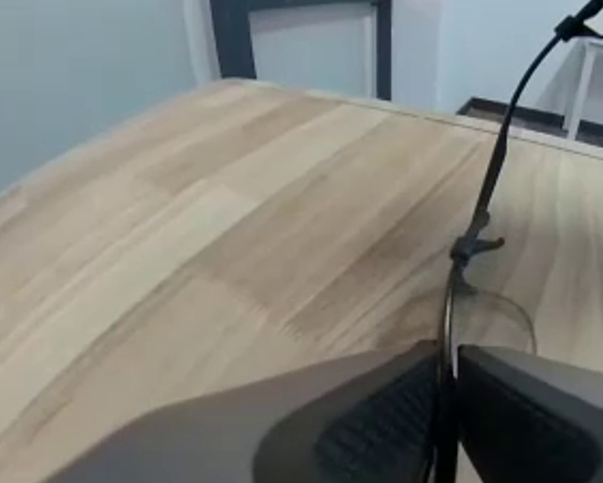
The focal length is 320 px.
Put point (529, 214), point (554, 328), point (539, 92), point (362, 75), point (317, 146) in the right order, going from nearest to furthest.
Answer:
point (554, 328), point (529, 214), point (317, 146), point (362, 75), point (539, 92)

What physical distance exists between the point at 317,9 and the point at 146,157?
1.15 metres

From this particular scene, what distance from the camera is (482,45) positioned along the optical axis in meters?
1.95

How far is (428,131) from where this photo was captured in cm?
32.0

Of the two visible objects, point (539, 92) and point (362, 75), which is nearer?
point (362, 75)

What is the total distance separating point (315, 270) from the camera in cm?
19.8

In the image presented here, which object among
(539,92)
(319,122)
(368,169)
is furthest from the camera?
(539,92)

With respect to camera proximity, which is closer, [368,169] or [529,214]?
[529,214]

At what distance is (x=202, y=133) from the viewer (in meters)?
0.39

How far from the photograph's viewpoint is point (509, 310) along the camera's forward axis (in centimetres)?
14.4

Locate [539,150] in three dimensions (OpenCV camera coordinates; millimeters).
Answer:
(235, -90, 253)

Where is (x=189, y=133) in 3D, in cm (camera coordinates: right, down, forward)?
(-14.0, -12.3, 39.7)

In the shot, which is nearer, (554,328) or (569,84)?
(554,328)

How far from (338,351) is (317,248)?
74mm

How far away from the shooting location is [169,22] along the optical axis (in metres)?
0.80

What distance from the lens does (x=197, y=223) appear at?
0.26 metres

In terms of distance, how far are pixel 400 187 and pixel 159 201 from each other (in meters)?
0.20

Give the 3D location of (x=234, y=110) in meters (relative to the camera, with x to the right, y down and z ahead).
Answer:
(-0.100, -0.174, 0.442)

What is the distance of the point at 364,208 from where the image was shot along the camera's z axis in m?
0.23

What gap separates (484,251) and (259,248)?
144mm

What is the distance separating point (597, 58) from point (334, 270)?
255.2 cm

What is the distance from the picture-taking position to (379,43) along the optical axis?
1.51 metres

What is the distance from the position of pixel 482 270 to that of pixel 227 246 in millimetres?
163
